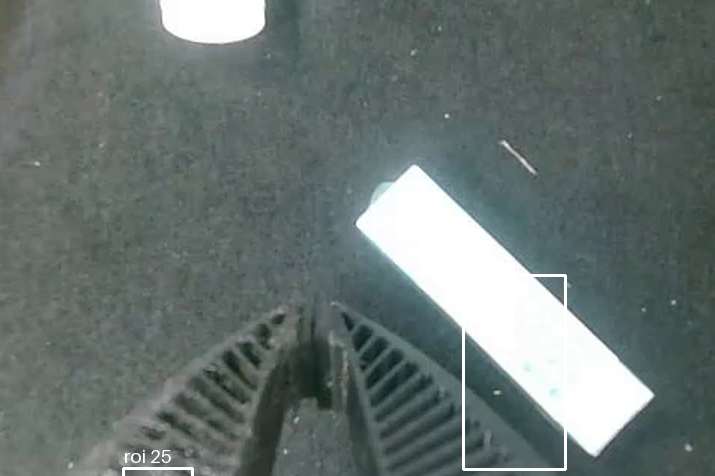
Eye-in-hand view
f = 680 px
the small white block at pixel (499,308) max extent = 6.0 centimeters
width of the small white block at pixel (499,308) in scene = 1.6 centimeters
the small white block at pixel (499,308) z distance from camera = 12.4 centimeters
